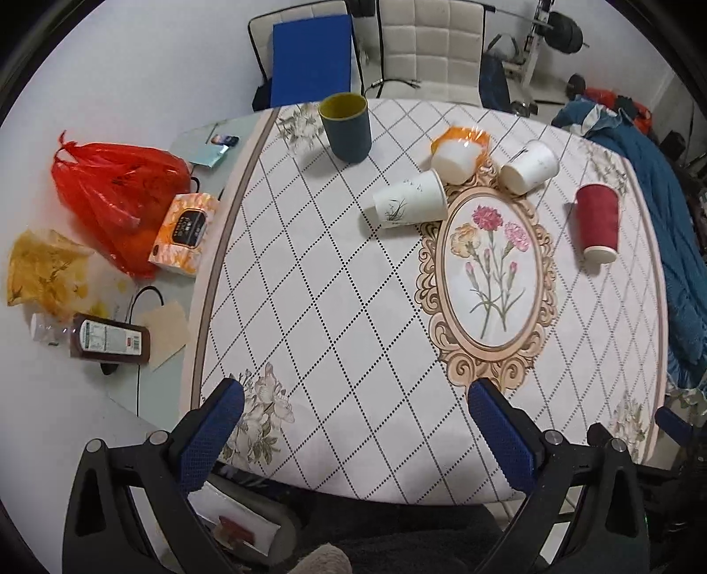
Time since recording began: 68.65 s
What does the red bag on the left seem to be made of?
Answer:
Thin plastic
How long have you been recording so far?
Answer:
I have been recording for 68.65 seconds.
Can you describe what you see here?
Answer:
Several cups, some tipped over, are on a table with a white floral and diamond-patterned covering, with a bag, a bottle and a tissue pack to the left and chairs and weights behind.
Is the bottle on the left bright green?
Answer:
No, it's dark brown.
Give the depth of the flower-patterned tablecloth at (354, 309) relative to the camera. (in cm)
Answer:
35.5 cm
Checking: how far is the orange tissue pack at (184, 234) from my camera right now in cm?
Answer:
36.5 cm
